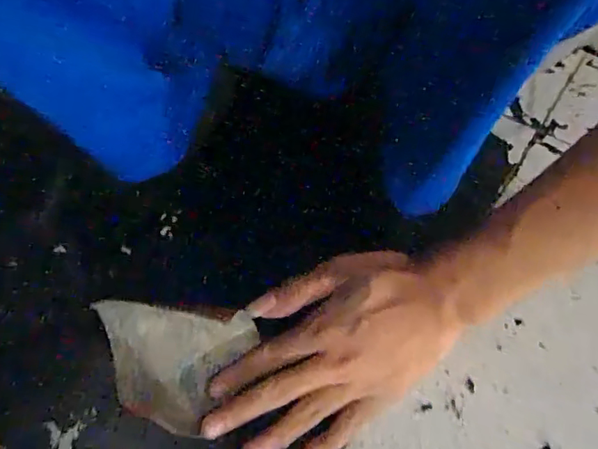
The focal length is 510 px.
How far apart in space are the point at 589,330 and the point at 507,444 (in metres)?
0.112

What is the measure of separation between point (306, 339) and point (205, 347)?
2.90 inches

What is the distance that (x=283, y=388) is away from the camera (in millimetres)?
316

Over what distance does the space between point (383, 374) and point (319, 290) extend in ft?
0.217

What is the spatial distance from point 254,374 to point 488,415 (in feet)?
0.514

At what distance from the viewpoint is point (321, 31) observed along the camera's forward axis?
0.307 m

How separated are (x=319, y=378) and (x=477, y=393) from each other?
116 millimetres

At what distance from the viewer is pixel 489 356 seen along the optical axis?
0.361 meters

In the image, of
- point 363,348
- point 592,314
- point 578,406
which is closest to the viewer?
point 363,348

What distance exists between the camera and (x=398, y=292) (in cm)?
31.4

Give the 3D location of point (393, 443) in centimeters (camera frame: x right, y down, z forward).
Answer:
(6.0, 13.9, 32.7)

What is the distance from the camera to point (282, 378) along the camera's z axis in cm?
31.8

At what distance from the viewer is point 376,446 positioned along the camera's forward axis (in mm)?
326

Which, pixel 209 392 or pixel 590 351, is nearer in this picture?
pixel 209 392

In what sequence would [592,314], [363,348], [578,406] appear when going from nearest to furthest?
[363,348]
[578,406]
[592,314]

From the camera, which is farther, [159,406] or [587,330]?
[587,330]

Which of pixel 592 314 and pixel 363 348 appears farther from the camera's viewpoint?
pixel 592 314

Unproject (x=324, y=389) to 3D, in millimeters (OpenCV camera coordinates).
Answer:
(16, 101, 313)

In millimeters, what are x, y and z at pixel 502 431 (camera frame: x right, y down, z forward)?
(132, 134, 336)

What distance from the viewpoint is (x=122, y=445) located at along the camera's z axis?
322mm

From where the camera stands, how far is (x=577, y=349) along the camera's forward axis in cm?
37.1

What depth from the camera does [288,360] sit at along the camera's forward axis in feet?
1.056

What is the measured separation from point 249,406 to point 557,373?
0.216m
